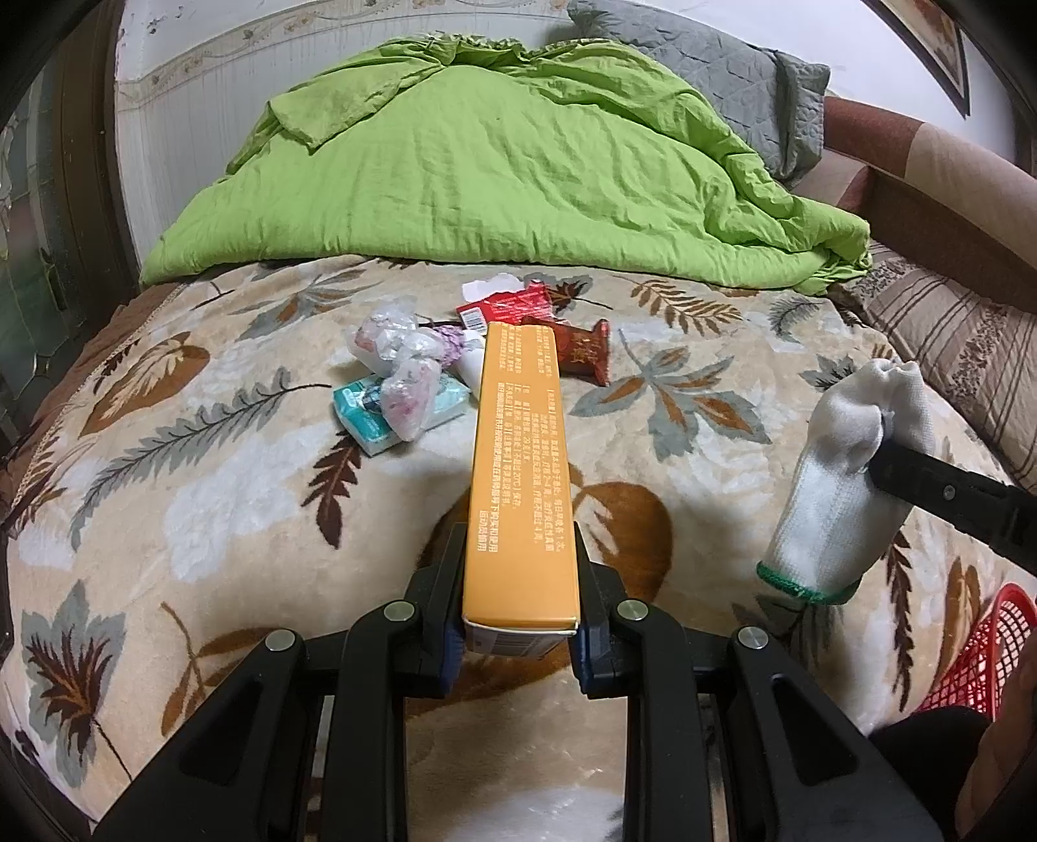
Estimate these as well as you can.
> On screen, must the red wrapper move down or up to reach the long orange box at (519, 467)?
Down.
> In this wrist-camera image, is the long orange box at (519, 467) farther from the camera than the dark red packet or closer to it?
Closer.
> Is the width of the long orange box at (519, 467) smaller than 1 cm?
Nope.
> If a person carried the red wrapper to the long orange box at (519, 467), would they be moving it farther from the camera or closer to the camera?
Closer.
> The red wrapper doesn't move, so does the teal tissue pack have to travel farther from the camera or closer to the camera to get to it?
Farther.
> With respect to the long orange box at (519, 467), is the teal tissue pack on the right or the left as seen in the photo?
Left.
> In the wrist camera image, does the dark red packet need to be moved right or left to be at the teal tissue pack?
Left.
